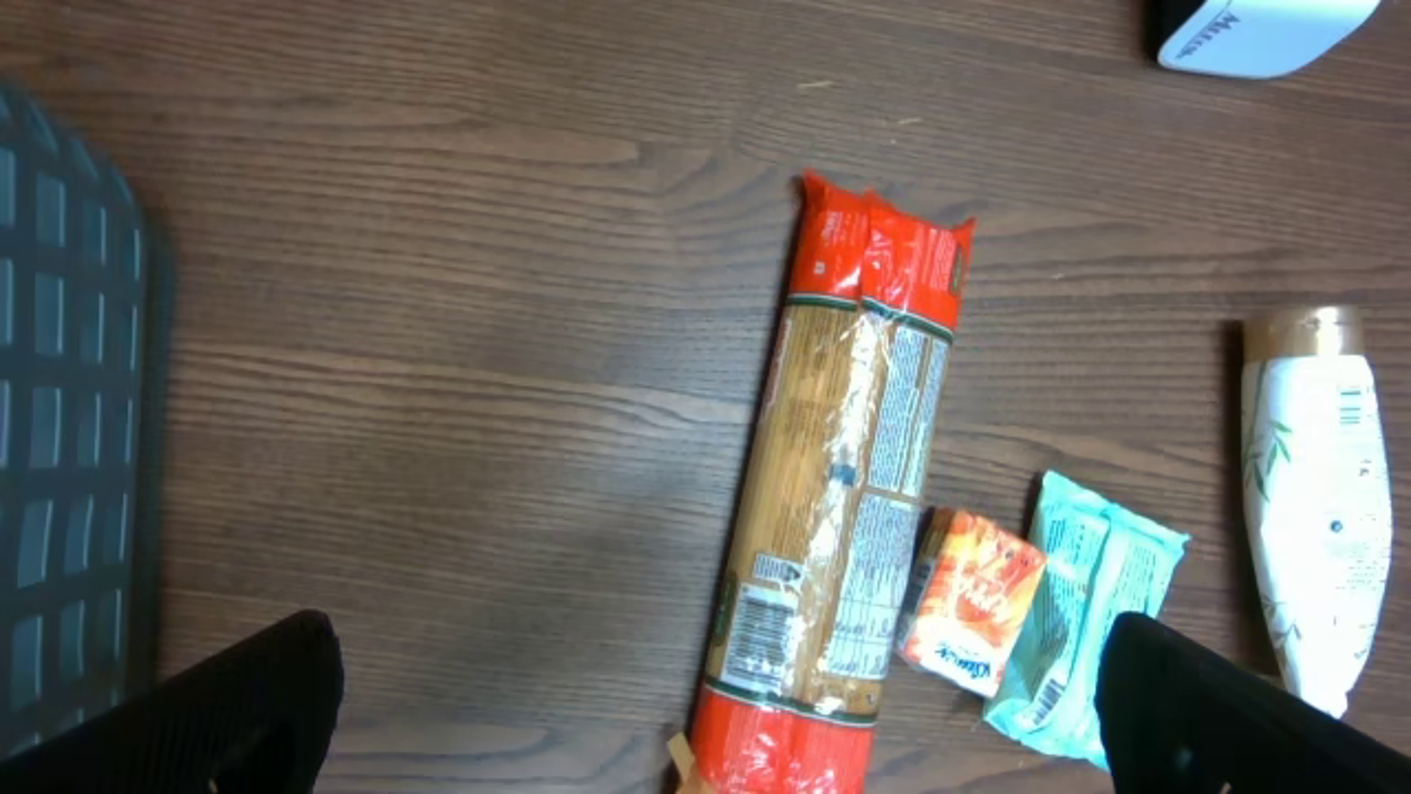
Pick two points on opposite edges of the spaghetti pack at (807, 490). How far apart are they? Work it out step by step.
Physical size ≈ 8.4 cm
Opposite edges: (741, 477), (920, 514)
Size in the image = √((920 - 741)² + (514 - 477)²) = 183 px
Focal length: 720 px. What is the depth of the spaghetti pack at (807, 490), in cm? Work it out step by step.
Depth = focal length × physical size / size in the image = 720 × 8.4 / 183 = 33.0 cm
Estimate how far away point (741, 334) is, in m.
0.358
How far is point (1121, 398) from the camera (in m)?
0.382
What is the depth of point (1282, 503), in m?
0.356
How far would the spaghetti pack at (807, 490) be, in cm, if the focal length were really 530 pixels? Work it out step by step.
Depth = focal length × physical size / size in the image = 530 × 8.4 / 183 = 24.3 cm
